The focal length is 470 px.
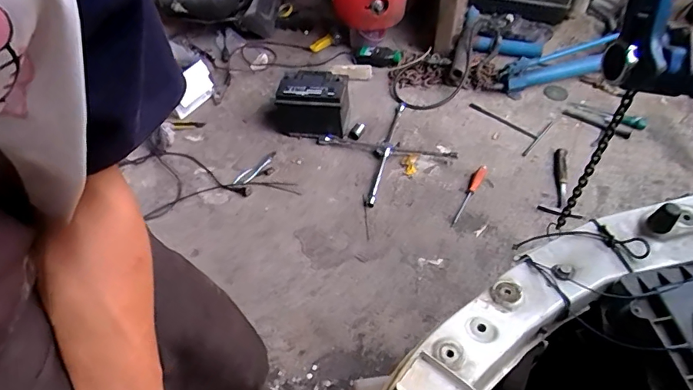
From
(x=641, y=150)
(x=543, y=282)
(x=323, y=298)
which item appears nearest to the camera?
(x=543, y=282)

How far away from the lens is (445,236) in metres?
1.552

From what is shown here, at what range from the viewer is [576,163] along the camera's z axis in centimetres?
159.4

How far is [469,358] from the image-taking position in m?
0.389

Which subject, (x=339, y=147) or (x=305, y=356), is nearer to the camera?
(x=305, y=356)

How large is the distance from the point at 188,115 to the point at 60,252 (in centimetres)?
192.9

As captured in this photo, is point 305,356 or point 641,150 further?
point 641,150

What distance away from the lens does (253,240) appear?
1638 mm

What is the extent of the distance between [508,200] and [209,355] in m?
1.293

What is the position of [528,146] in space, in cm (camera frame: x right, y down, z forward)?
(68.6, -18.4, 177.3)

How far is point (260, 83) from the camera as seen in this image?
2309 mm

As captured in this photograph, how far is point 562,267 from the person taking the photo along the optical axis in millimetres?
470

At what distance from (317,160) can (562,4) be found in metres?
1.295

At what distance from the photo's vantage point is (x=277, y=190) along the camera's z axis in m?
1.782

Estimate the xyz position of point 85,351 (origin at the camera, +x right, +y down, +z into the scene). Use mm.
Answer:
(-192, 116, 346)

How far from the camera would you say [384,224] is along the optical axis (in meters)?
1.612

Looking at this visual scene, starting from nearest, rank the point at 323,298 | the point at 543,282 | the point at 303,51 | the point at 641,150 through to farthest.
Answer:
the point at 543,282
the point at 323,298
the point at 641,150
the point at 303,51

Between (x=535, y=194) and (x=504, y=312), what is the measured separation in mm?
1260

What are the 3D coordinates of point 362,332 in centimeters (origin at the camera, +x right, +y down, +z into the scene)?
(4.5, 39.7, 135.1)

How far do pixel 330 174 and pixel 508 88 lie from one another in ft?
2.864

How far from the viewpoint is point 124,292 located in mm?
345

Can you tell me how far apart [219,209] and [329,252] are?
46.7cm

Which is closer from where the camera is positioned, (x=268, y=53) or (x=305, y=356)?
(x=305, y=356)
